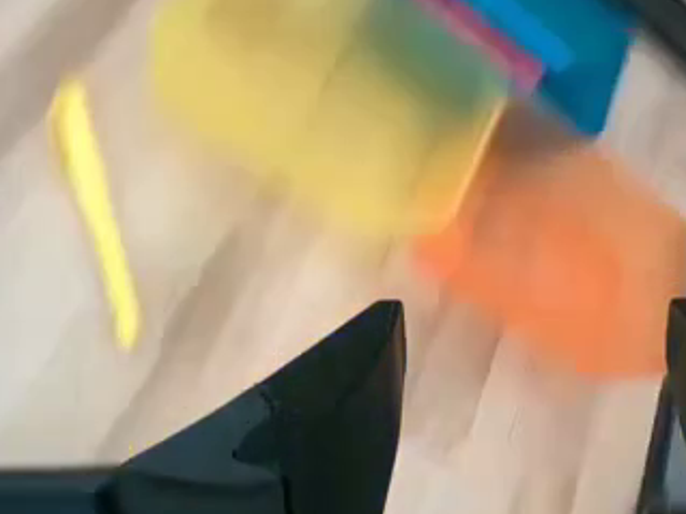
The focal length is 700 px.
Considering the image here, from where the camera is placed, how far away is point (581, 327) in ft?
1.606

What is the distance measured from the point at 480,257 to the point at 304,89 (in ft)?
0.526

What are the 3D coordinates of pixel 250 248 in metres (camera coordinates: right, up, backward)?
(-0.050, 0.005, -0.411)

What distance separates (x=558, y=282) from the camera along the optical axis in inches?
19.36

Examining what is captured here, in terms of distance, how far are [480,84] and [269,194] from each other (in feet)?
0.495

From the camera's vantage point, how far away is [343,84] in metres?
0.459

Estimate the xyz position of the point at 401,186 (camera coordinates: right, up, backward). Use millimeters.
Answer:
(39, 47, -458)

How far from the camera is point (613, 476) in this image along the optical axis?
18.60 inches

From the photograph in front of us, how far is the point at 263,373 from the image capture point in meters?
0.397

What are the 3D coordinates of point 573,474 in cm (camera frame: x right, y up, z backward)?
(15.5, -14.8, -45.9)

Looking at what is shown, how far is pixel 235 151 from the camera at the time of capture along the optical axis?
1.383 ft

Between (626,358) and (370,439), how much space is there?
422 millimetres

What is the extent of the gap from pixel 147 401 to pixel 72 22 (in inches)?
8.13

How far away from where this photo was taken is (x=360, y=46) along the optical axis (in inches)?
18.21

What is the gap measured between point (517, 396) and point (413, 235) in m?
0.128

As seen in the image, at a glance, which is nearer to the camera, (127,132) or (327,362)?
(327,362)

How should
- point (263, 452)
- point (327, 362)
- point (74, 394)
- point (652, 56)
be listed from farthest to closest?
1. point (652, 56)
2. point (74, 394)
3. point (327, 362)
4. point (263, 452)

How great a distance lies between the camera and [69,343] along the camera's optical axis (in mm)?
366

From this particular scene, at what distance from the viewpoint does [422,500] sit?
16.31 inches

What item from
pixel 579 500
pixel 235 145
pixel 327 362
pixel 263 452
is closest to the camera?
pixel 263 452

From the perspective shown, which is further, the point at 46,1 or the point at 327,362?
the point at 46,1

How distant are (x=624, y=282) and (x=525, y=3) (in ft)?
0.752

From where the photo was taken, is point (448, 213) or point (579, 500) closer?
point (448, 213)
